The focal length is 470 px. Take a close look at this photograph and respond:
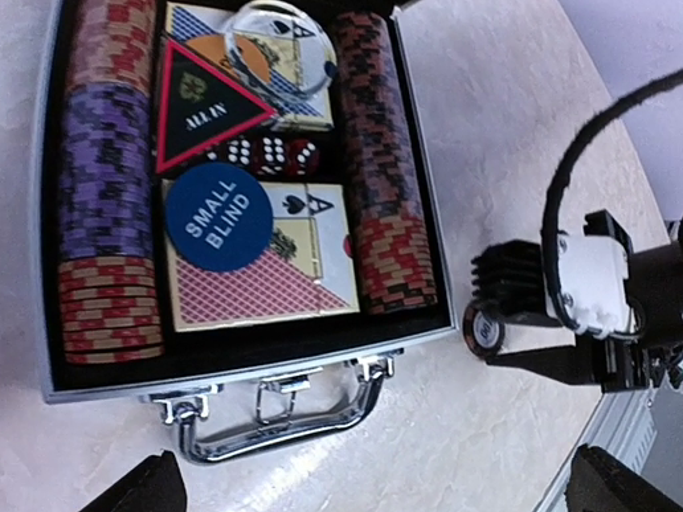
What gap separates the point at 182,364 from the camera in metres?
0.17

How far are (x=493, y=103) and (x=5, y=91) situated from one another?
354 mm

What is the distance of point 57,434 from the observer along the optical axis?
0.16m

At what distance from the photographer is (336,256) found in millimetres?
226

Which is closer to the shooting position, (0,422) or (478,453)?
(0,422)

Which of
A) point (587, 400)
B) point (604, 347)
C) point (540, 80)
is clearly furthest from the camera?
point (540, 80)

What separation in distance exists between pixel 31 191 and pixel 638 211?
2.013ft

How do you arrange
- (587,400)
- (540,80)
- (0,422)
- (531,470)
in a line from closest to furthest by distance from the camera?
(0,422) → (531,470) → (587,400) → (540,80)

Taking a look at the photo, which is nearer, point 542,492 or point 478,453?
point 478,453

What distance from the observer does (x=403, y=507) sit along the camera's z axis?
0.806 feet

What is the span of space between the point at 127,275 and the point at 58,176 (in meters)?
0.05

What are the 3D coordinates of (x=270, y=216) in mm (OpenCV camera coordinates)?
(-32, -18, 207)

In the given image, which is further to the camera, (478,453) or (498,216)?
(498,216)

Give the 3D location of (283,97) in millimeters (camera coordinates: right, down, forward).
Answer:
(-29, -78, 222)

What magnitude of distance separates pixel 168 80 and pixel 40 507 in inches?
7.56

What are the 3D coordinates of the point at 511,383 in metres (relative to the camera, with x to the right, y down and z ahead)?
(0.122, 0.092, 0.314)

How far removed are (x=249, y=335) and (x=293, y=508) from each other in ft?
0.32

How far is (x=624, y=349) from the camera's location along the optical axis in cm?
20.6

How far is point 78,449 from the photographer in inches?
6.59

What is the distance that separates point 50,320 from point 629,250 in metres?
0.28

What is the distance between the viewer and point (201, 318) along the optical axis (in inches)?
7.31

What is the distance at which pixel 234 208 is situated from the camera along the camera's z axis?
0.20 metres

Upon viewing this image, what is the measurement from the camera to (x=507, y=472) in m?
0.30
